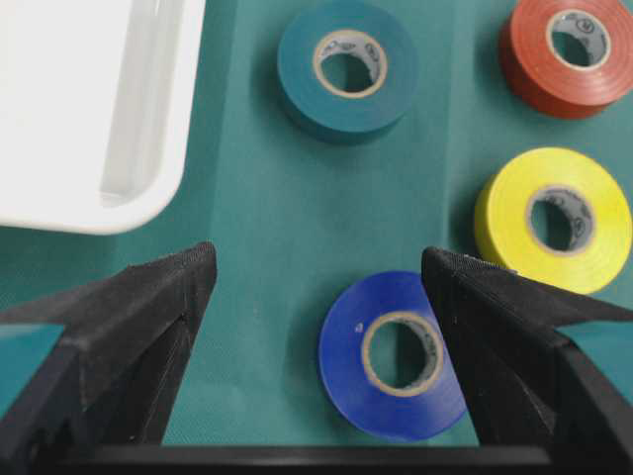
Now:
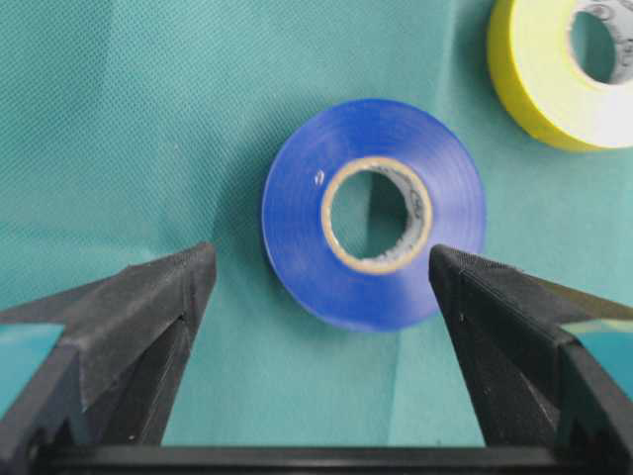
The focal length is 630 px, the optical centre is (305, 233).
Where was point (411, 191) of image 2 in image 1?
[426, 335]
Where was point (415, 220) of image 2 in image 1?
[431, 356]
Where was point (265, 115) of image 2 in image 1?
[317, 286]
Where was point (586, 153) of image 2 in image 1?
hidden
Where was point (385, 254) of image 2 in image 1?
[410, 384]
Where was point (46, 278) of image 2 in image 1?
hidden
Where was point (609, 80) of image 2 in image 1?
[567, 249]
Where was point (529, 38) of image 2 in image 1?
[501, 223]
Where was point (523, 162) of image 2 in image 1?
hidden
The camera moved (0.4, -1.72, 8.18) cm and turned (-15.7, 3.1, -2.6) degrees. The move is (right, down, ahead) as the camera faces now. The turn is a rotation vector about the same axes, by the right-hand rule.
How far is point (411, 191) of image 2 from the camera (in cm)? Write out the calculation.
Same point in image 1: (426, 335)
Lens distortion: small
Corrected for the turn = (426, 335) rotated by (15.7, -3.1, 2.6) degrees = (389, 166)
Parallax in y = 166 - 191 = -25 px
Pixels from centre = 166 - 233 = -67 px
Depth = (focal length * move down - pixels from centre * move ahead) / parallax = (630 * (-1.72) - (-67) * 8.18) / (-25) = (-1083.6 - (-548.06)) / (-25) = -535.54 / (-25) = 21.4 cm
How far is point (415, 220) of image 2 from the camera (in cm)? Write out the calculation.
Same point in image 1: (431, 356)
Lens distortion: small
Corrected for the turn = (431, 356) rotated by (15.7, -3.1, 2.6) degrees = (392, 186)
Parallax in y = 186 - 220 = -34 px
Pixels from centre = 186 - 233 = -47 px
Depth = (focal length * move down - pixels from centre * move ahead) / parallax = (630 * (-1.72) - (-47) * 8.18) / (-34) = (-1083.6 - (-384.46)) / (-34) = -699.14 / (-34) = 20.6 cm
